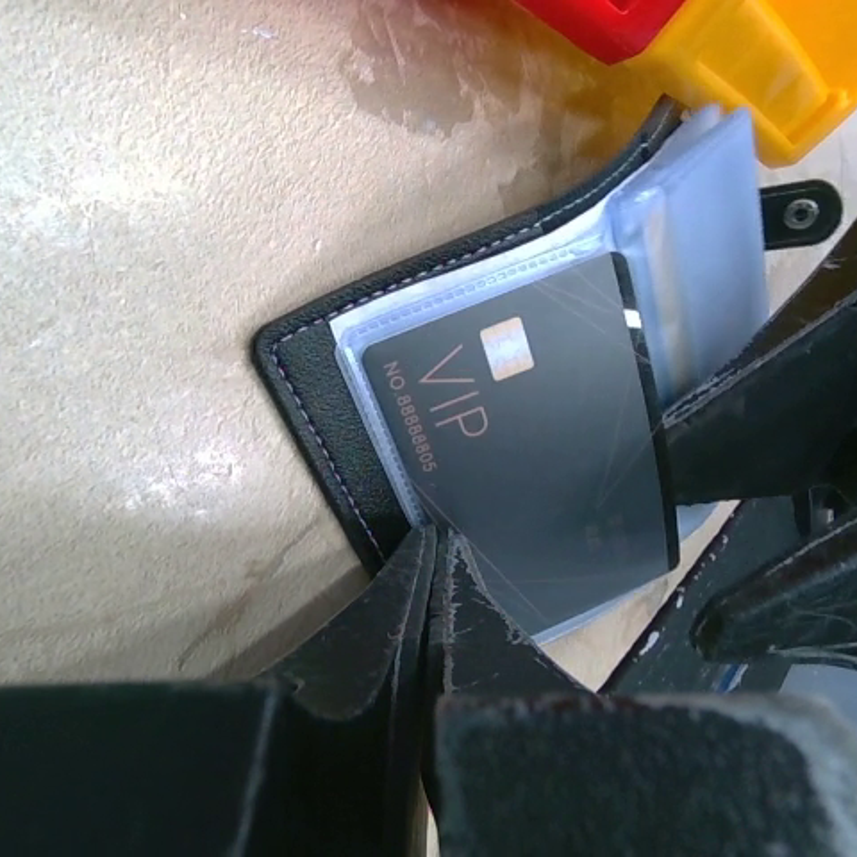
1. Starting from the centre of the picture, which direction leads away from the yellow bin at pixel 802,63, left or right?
Left.
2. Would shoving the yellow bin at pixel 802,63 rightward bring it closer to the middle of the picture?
No.
